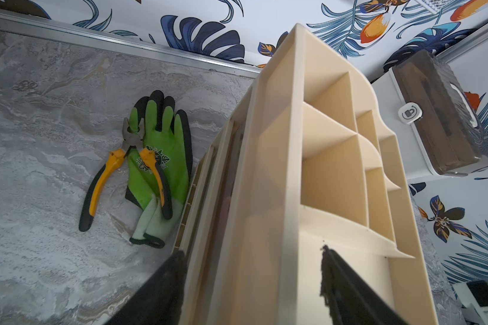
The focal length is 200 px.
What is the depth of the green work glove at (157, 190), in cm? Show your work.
Physical span ≈ 23.6 cm
Edge pixels: (155, 247), (163, 94)
Span in the image = √((163 - 155)² + (247 - 94)²) = 153 px
Depth = focal length · physical span / span in the image = 200 · 23.6 / 153 = 30.8 cm
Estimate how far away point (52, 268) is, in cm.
23.4
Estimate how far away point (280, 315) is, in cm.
6.7
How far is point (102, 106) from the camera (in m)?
0.32
